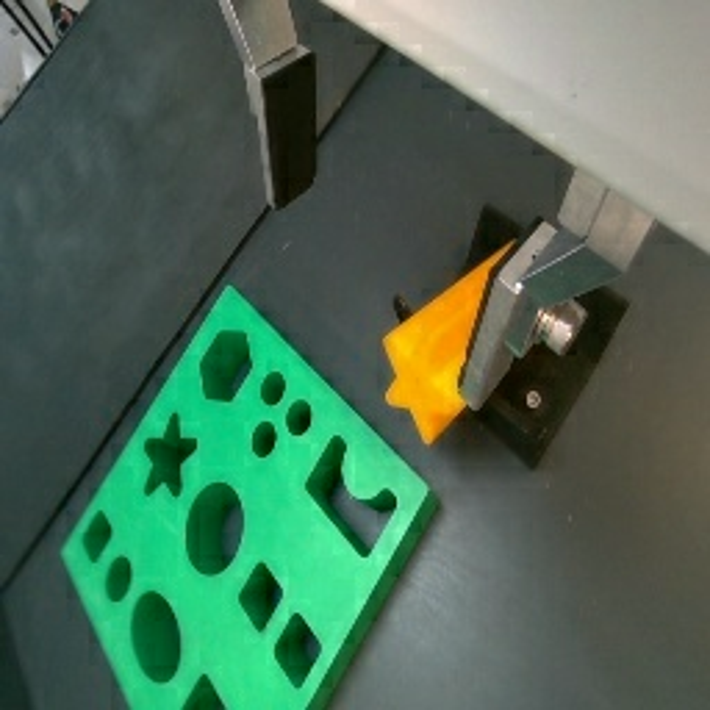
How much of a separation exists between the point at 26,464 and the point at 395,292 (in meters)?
0.390

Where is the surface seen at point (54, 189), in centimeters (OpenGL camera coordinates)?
(-27.7, 12.0, -40.8)

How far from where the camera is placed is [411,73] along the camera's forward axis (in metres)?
0.466

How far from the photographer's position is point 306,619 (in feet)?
0.963

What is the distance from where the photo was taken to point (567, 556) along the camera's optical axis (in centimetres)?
29.8

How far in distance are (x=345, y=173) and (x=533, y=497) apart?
298mm

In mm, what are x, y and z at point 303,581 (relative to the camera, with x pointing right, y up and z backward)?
(-30, -117, -302)

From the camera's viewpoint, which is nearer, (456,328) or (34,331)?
(456,328)

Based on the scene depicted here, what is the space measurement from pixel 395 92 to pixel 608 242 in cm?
42.4

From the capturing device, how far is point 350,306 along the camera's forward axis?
1.343 feet

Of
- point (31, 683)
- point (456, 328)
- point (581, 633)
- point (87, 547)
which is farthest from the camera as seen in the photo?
point (31, 683)

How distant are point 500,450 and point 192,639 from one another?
9.92 inches

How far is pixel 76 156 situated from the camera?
1.342 feet

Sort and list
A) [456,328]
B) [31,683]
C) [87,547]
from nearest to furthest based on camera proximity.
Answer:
[456,328] → [87,547] → [31,683]

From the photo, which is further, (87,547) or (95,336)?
(95,336)

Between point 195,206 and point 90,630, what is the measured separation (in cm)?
32.3

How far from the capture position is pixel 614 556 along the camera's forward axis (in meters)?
0.289

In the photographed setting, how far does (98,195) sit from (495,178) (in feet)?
1.243

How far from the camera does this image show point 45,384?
0.429 metres

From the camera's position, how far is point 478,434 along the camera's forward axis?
34.0 centimetres

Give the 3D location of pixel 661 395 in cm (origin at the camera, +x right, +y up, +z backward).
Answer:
(22.5, -2.0, -30.7)

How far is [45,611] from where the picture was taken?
42.3 centimetres

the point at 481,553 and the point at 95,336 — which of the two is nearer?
the point at 481,553
